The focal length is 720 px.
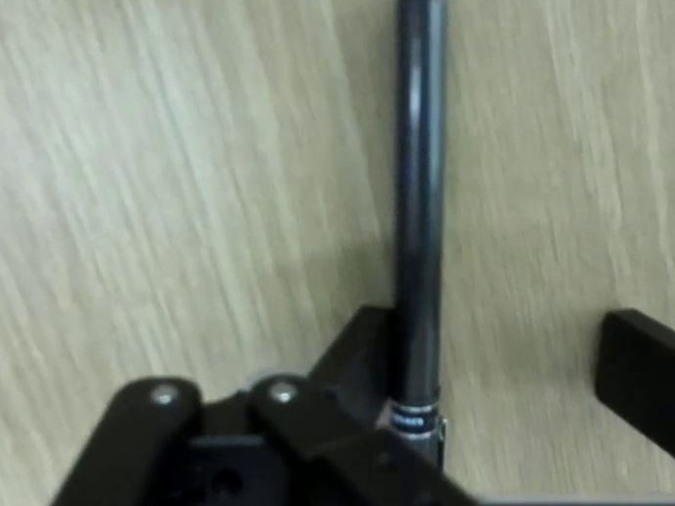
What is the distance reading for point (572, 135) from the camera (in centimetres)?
14.1

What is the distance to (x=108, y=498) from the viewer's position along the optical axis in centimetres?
9.4

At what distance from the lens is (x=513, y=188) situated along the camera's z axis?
0.14 meters

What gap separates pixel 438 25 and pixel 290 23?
27 millimetres

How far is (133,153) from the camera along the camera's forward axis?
14.5 centimetres

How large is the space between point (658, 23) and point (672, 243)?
0.147ft

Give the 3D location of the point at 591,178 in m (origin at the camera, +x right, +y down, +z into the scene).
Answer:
(0.051, -0.015, 0.144)

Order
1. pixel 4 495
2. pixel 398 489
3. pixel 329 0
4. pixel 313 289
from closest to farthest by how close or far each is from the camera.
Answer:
pixel 398 489, pixel 329 0, pixel 313 289, pixel 4 495

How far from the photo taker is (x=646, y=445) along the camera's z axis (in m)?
0.17

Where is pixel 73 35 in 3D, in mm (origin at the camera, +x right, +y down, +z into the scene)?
(-49, -41, 137)

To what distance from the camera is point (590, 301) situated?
6.05 inches

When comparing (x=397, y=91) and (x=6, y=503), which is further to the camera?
(x=6, y=503)

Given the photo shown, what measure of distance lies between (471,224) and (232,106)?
54mm

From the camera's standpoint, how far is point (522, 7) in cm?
13.2

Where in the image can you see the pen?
(421, 165)

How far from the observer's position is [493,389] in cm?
16.3

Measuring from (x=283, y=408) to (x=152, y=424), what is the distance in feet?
0.07

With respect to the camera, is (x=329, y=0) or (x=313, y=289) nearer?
(x=329, y=0)
